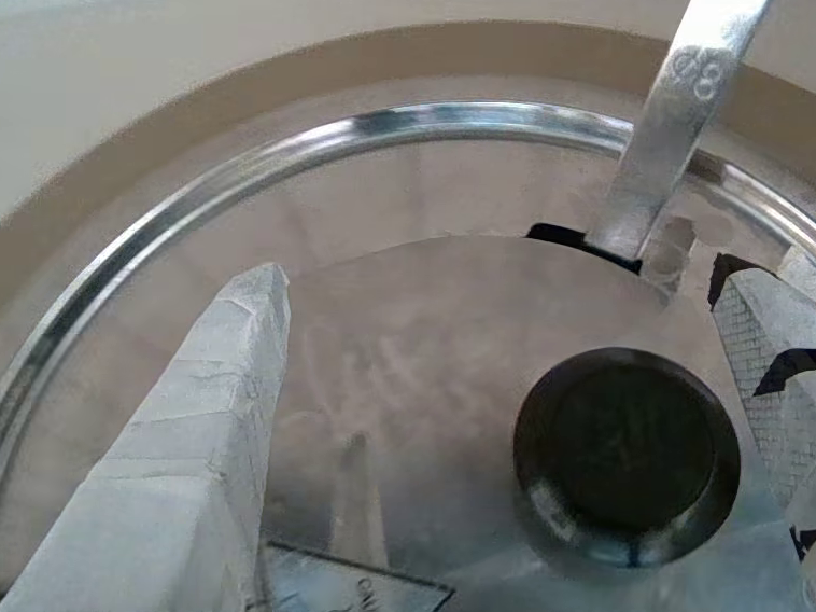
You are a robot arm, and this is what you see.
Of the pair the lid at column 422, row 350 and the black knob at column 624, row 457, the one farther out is the lid.
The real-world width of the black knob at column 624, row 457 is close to 1.9 inches.
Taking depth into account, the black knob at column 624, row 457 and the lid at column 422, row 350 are 2.3 inches apart.
